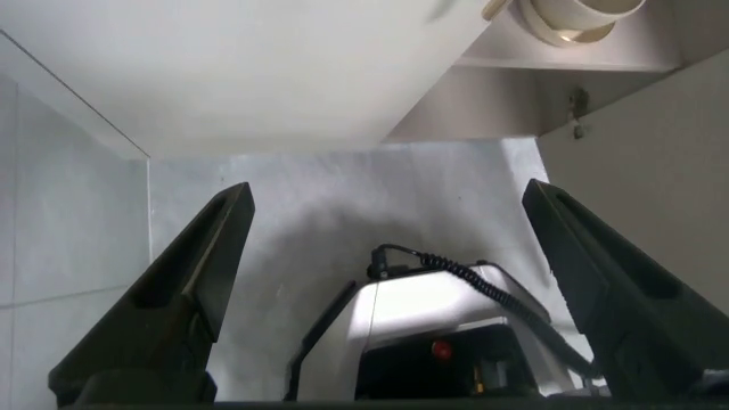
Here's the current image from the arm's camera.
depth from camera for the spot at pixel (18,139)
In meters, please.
Roughly 0.38 meters.
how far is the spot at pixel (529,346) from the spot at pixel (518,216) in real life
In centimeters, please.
Roughly 39 centimeters.
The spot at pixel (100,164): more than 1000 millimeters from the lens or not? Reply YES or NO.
NO.
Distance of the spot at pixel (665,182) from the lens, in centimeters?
Roughly 59 centimeters.
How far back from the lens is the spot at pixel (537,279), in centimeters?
Roughly 94 centimeters.
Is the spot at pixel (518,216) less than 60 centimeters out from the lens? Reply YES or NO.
NO.
